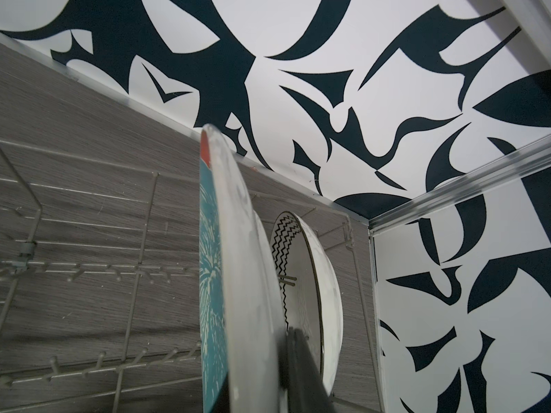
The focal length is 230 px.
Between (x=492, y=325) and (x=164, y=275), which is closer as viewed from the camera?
(x=164, y=275)

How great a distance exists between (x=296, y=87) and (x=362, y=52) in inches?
4.22

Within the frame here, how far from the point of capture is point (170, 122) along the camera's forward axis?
0.44 m

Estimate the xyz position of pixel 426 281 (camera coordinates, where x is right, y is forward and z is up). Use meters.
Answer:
(0.337, 0.513, -0.156)

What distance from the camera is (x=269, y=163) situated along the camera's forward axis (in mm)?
524

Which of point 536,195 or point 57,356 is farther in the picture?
point 536,195

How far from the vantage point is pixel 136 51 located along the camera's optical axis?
37.0cm

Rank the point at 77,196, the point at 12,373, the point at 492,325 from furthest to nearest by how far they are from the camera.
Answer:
the point at 492,325
the point at 77,196
the point at 12,373

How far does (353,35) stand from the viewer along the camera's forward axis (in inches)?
12.58

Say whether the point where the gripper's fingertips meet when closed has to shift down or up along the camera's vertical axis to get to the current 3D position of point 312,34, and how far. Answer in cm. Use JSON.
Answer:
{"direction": "up", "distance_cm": 27.6}

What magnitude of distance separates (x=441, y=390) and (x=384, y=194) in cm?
37.7

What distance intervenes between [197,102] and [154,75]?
0.07 meters

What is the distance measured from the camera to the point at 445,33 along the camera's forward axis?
30.2 centimetres

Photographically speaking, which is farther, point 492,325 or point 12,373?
point 492,325

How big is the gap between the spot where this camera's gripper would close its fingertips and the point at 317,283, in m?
0.10

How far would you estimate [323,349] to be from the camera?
17.6 centimetres

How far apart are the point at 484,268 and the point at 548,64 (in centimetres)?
31.2

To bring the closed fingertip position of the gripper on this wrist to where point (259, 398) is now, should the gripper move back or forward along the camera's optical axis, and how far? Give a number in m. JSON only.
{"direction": "back", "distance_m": 0.034}

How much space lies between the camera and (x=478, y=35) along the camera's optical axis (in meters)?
0.30

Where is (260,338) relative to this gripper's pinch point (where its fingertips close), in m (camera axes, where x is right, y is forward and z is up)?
(-0.006, -0.028, 0.016)

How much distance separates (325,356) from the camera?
176 millimetres

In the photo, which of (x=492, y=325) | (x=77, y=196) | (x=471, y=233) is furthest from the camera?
(x=471, y=233)

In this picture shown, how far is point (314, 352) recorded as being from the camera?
26.0cm

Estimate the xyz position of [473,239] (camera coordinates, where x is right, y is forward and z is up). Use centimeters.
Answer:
(39.9, 46.2, -6.2)

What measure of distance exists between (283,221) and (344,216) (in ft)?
1.10

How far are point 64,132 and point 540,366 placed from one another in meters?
0.77

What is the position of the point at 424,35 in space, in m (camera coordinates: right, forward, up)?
(0.197, 0.307, 0.212)
